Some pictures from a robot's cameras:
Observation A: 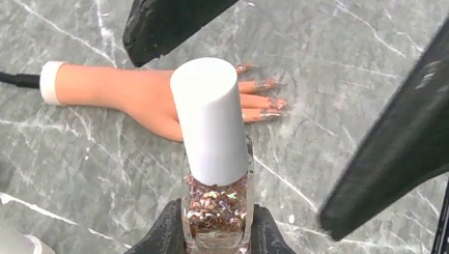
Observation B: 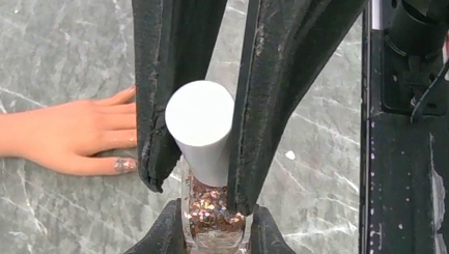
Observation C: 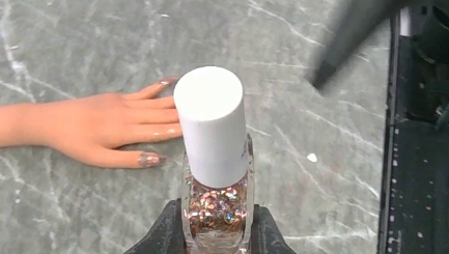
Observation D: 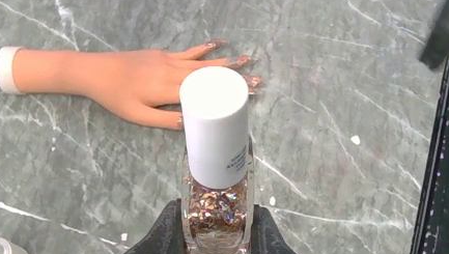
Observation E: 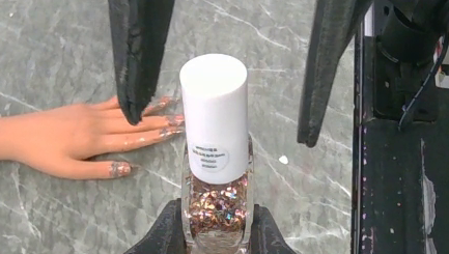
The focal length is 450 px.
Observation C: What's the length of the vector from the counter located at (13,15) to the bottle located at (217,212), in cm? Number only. 57.2
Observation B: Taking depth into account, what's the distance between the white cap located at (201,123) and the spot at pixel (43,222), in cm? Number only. 39.8
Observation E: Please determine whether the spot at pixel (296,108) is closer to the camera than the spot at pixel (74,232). no
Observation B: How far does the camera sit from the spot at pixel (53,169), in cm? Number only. 45.4
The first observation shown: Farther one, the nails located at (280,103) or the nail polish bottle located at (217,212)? nails
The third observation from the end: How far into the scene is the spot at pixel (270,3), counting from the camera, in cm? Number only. 58.2
